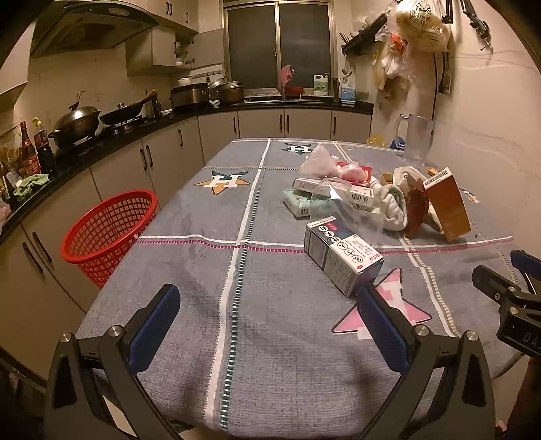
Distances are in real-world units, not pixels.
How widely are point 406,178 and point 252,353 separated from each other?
286mm

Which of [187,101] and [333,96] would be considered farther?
[333,96]

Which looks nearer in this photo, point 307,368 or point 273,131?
point 307,368

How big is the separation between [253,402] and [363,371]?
7.9cm

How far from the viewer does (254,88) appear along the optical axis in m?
1.811

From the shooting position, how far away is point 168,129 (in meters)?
1.125

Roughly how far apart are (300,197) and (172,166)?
1239 millimetres

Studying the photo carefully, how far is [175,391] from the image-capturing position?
9.8 cm

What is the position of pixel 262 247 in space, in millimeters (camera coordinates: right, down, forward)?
(-7, 25, 224)

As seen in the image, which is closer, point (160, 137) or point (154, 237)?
point (154, 237)

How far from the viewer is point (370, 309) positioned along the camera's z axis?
86mm

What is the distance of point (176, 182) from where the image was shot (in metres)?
1.325

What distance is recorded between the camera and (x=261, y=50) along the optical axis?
61.20 inches

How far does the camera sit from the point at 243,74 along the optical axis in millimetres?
1730

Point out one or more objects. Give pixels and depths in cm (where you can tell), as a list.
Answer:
- dark red snack bag (416, 206): 22.0 cm
- grey patterned cloth (210, 270): 19.6 cm
- red mesh basket (108, 230)
- blue-and-white carton (342, 255): 16.5 cm
- glass pitcher (417, 136)
- orange box (446, 204): 19.5 cm

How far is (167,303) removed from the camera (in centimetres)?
9.0

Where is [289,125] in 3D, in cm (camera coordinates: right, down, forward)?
(16.5, -76.9, 147.3)

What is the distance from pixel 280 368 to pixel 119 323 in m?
0.147
